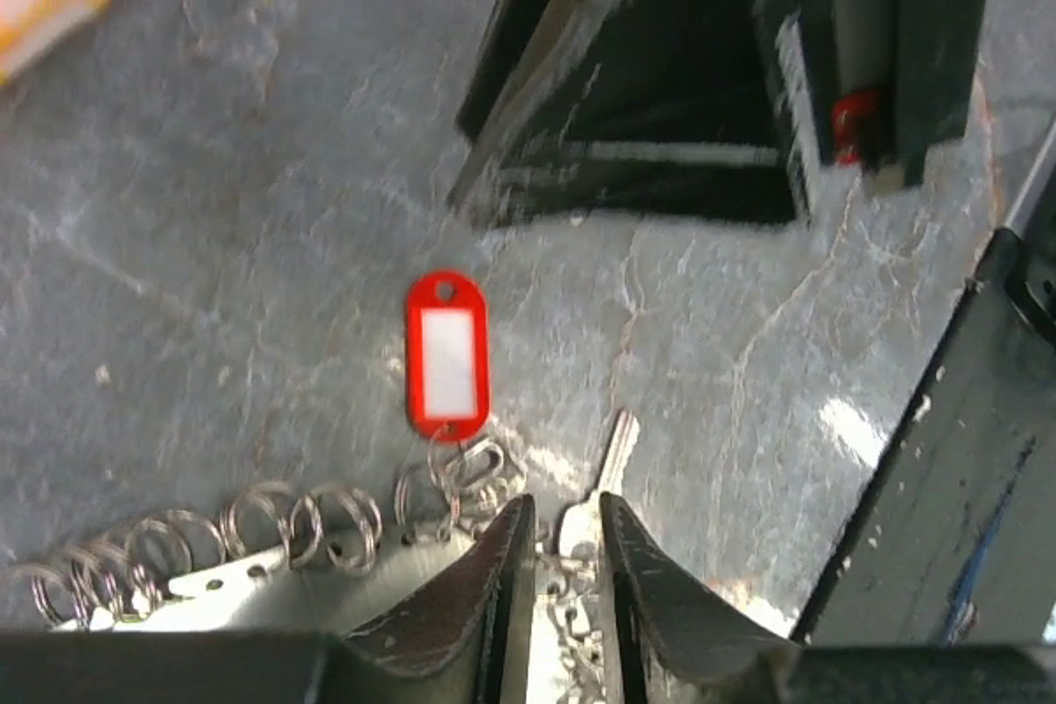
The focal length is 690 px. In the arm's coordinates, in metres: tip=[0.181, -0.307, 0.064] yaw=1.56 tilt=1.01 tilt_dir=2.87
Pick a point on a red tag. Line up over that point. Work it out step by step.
Red tag: pixel (446, 352)
Where the gripper would land: (492, 502)
Gap right in the image ≈ -0.015 m
Gap up in the image ≈ 0.043 m
Image right, in the arm's axes = (cos(yaw), sin(yaw)) = (cos(1.56), sin(1.56)) = (0.011, 1.000)
Image up, in the arm's axes = (-sin(yaw), cos(yaw)) = (-1.000, 0.011)
Move = gap right · image right + gap up · image up = -0.015 · (0.011, 1.000) + 0.043 · (-1.000, 0.011) = (-0.043, -0.015) m
Target = tip + move = (0.181, -0.307) + (-0.043, -0.015) = (0.138, -0.322) m
Length of the move = √((-0.043)² + (-0.015)²) = 0.046 m
Lined up already (within 0.02 m)? 0.046 ≥ 0.02, so no
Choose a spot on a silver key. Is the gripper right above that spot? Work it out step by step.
Silver key: pixel (609, 453)
Where the gripper would land: (492, 502)
Gap right in the image ≈ 0.038 m
Gap up in the image ≈ 0.015 m
Image right, in the arm's axes = (cos(yaw), sin(yaw)) = (cos(1.56), sin(1.56)) = (0.011, 1.000)
Image up, in the arm's axes = (-sin(yaw), cos(yaw)) = (-1.000, 0.011)
Move = gap right · image right + gap up · image up = 0.038 · (0.011, 1.000) + 0.015 · (-1.000, 0.011) = (-0.015, 0.038) m
Target = tip + move = (0.181, -0.307) + (-0.015, 0.038) = (0.166, -0.269) m
Length of the move = √((-0.015)² + 0.038²) = 0.041 m
Lined up (within 0.02 m)? 0.041 ≥ 0.02, so no
